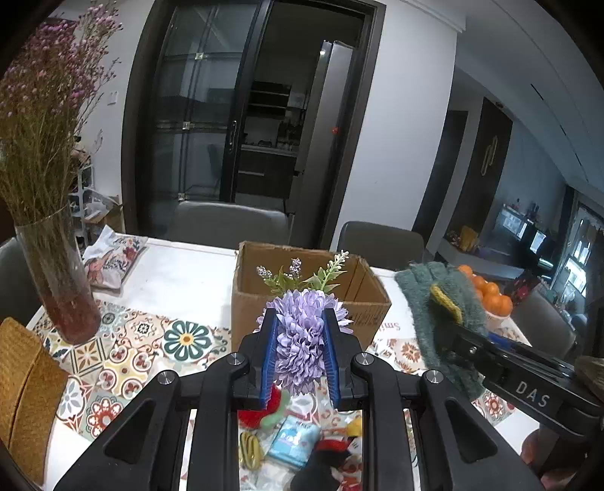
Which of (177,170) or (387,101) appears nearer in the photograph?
(387,101)

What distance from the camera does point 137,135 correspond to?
115.4cm

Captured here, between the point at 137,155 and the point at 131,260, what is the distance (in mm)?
1296

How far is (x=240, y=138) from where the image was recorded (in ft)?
4.262

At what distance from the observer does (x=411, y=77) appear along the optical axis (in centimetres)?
101.3

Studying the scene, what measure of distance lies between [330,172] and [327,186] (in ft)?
0.341

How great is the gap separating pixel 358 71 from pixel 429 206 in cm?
228.2

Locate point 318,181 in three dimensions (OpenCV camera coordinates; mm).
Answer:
(140, -539, 1599)

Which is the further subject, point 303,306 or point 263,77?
point 263,77

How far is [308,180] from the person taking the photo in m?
1.600

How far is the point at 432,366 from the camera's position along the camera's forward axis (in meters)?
0.136

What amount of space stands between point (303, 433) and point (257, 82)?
11.957 feet

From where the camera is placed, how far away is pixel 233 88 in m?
1.119

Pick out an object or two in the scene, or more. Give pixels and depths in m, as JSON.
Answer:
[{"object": "frilly lilac fabric flower", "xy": [302, 340], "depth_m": 0.120}, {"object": "open cardboard box", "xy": [249, 298], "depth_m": 0.282}]

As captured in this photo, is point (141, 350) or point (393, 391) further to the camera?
point (141, 350)

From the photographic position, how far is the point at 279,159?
3060mm

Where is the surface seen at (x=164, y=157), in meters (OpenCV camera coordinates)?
(-0.929, -0.686, 1.299)

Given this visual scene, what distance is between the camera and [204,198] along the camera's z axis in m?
1.499
